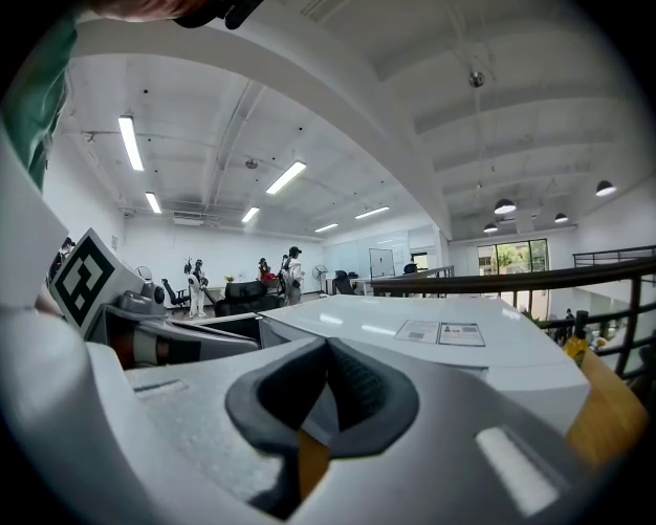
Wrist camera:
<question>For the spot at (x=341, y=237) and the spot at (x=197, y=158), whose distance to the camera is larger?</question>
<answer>The spot at (x=341, y=237)</answer>
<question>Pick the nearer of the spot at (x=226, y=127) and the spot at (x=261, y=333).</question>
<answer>The spot at (x=261, y=333)</answer>
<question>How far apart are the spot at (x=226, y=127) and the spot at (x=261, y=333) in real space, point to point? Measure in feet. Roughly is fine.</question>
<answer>10 ft</answer>
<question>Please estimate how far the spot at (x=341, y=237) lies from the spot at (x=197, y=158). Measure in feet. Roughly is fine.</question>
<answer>15 ft</answer>
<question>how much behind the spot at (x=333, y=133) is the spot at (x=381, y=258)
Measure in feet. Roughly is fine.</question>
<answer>8 ft</answer>
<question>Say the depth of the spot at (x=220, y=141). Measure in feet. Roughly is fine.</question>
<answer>7 ft</answer>
